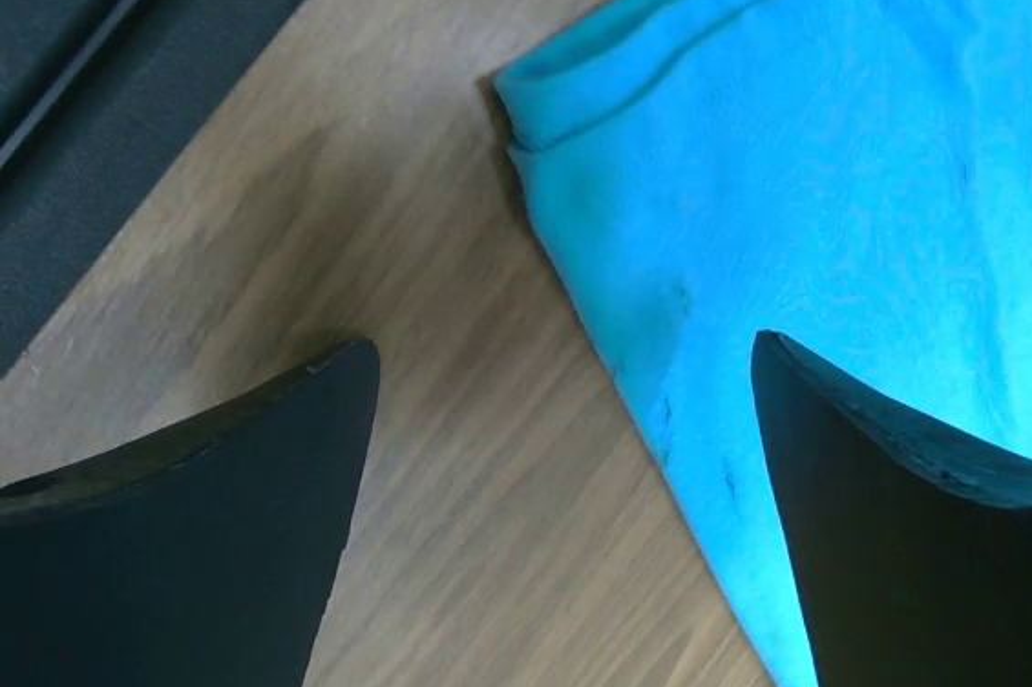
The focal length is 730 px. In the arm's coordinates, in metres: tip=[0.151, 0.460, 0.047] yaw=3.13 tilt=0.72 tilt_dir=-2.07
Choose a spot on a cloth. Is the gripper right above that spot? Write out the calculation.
Cloth: at (866, 132)
Spot straight below the gripper: (534, 323)
Offset right in the picture ≈ 0.087 m
Offset up in the picture ≈ 0.041 m
Picture right, in the arm's axes = (cos(yaw), sin(yaw)) = (cos(3.13), sin(3.13)) = (-1.000, 0.012)
Picture up, in the arm's axes = (-sin(yaw), cos(yaw)) = (-0.012, -1.000)
Move = offset right × picture right + offset up × picture up = 0.087 × (-1.000, 0.012) + 0.041 × (-0.012, -1.000) = (-0.087, -0.040) m
Target = tip + move = (0.151, 0.460) + (-0.087, -0.040) = (0.064, 0.420) m
Distance to move = √((-0.087)² + (-0.040)²) = 0.096 m
Lined up (within 0.02 m)? 0.096 ≥ 0.02, so no
